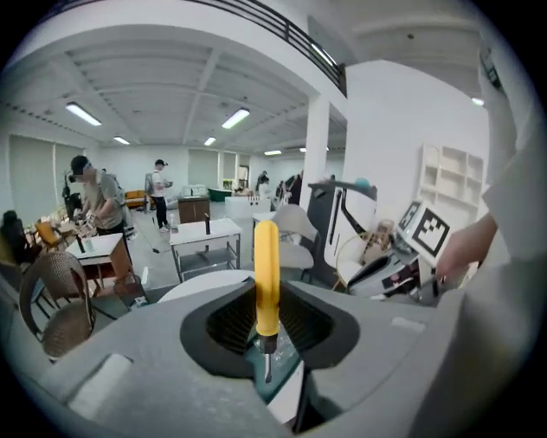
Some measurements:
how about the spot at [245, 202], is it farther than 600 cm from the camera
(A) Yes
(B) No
B

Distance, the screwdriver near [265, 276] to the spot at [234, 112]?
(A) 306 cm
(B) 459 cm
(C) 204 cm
A

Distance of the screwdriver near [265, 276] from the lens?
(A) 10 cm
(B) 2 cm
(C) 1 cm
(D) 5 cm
A

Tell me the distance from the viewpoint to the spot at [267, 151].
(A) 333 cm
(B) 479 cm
B

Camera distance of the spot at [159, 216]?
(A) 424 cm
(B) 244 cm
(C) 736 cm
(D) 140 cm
B

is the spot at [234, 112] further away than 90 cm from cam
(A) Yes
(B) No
A

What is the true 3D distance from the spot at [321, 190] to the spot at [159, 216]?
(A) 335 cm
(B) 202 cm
A

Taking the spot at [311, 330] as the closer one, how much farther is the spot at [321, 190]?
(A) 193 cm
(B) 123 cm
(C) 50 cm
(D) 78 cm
B

